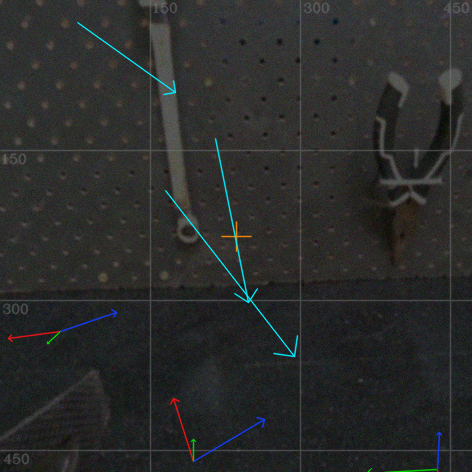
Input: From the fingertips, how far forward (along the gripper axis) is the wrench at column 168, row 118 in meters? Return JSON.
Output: {"value_m": 0.231}
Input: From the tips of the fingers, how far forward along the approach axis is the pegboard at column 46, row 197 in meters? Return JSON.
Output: {"value_m": 0.226}
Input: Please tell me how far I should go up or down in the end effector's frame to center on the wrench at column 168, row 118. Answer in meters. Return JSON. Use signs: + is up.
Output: {"up_m": 0.015}
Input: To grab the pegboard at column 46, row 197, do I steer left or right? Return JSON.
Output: {"value": "left"}
